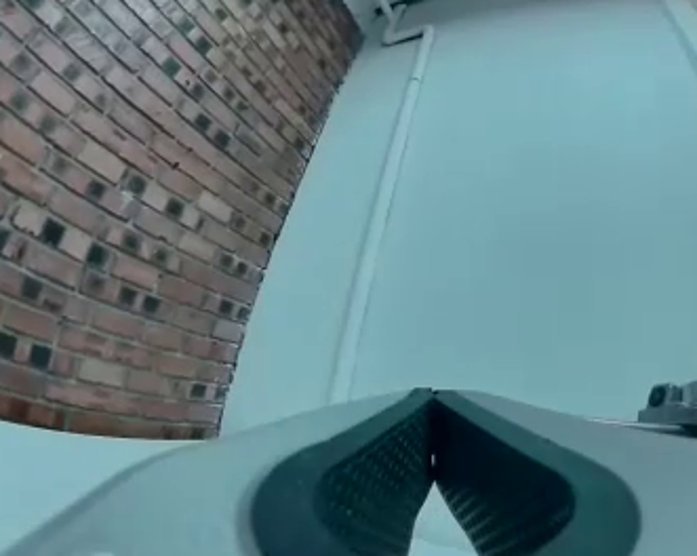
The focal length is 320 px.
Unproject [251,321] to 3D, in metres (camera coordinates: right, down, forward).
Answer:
(-0.293, 0.132, 0.984)

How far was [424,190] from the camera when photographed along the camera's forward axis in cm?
79.7

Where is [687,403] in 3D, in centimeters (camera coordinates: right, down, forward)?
(21.3, 9.5, 13.1)

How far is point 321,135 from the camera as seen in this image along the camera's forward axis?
3.770 feet

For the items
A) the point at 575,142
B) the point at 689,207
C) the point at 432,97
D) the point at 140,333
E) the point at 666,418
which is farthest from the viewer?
the point at 432,97

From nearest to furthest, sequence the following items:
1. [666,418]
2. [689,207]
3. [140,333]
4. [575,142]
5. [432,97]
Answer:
[666,418]
[689,207]
[575,142]
[140,333]
[432,97]

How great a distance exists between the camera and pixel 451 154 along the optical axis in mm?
788

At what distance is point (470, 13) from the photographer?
99.5cm

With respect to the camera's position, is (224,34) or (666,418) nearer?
(666,418)

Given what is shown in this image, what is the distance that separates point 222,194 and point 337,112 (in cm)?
57.7

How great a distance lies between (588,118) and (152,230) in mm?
1118

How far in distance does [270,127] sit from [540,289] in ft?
3.013

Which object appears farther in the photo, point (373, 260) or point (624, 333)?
point (373, 260)

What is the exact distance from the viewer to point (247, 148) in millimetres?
920

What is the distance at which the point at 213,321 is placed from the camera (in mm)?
897

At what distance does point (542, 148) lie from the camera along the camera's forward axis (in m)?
0.639

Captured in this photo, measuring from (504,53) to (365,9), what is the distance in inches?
33.80

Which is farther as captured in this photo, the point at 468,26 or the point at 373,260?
the point at 468,26

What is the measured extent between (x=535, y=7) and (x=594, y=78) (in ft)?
1.761

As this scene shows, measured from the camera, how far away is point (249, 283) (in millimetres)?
986

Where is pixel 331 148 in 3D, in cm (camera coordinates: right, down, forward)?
(-7.2, -45.4, 108.0)

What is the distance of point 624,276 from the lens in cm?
45.7

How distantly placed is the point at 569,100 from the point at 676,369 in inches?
28.10
